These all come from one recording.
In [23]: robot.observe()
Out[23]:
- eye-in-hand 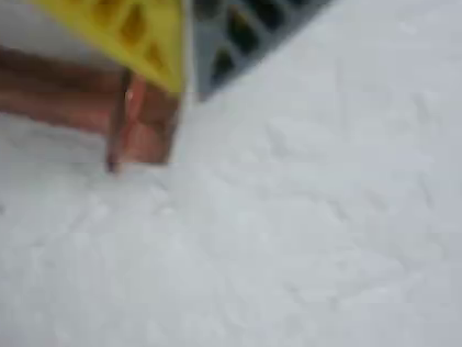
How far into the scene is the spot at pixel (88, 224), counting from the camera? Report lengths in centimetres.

15 centimeters

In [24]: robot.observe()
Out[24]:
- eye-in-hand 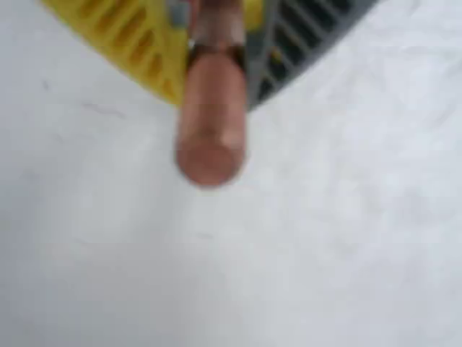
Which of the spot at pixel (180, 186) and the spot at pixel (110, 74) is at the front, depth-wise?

The spot at pixel (110, 74)

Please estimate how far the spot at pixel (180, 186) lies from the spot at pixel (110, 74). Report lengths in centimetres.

6 centimeters

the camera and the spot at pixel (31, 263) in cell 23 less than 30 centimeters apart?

Yes

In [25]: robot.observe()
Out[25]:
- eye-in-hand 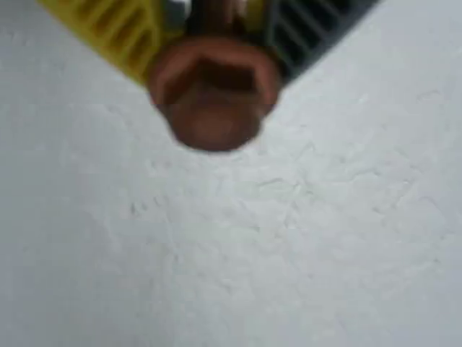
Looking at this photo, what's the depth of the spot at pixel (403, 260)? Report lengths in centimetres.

26 centimeters

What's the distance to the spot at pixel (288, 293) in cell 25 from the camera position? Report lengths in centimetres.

27 centimeters

